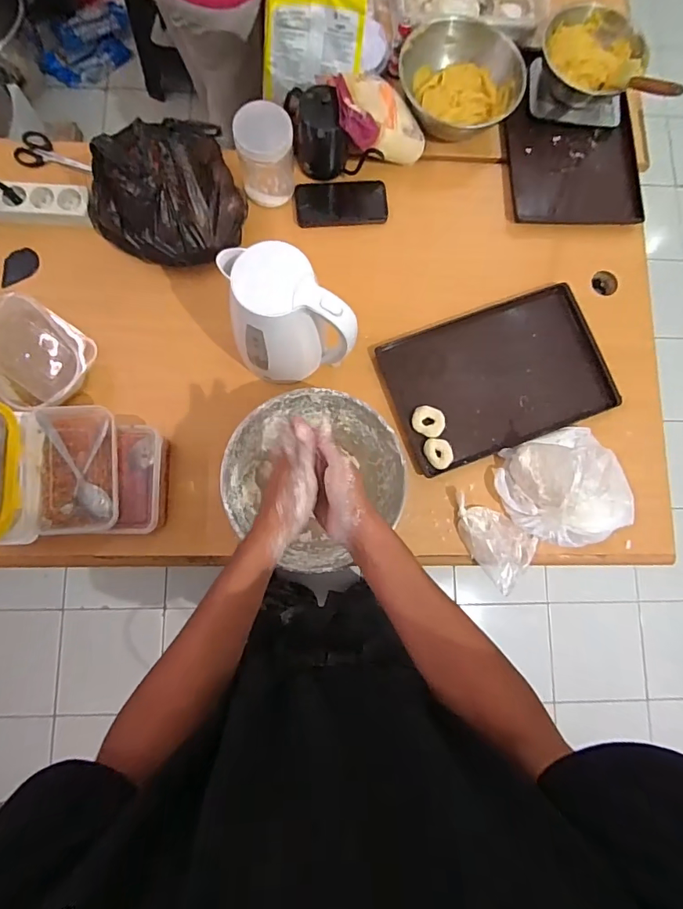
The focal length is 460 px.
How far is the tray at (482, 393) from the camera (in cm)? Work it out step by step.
Edge pixels: (395, 416), (596, 342)
Actual span: about 37.3 cm
Span in pixels = sqrt((596 - 395)^2 + (416 - 342)^2) = 214 px
Depth = focal length * actual span / span in pixels = 460 * 37.3 / 214 = 80.2 cm
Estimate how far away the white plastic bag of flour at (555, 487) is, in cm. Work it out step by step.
Edge pixels: (506, 512), (623, 470)
Actual span: about 19.6 cm
Span in pixels = sqrt((623 - 506)^2 + (512 - 470)^2) = 124 px
Depth = focal length * actual span / span in pixels = 460 * 19.6 / 124 = 72.7 cm
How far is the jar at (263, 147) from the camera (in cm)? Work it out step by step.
Edge pixels: (261, 100), (265, 207)
Actual span: about 17.9 cm
Span in pixels = sqrt((265 - 261)^2 + (207 - 100)^2) = 107 px
Depth = focal length * actual span / span in pixels = 460 * 17.9 / 107 = 77.0 cm
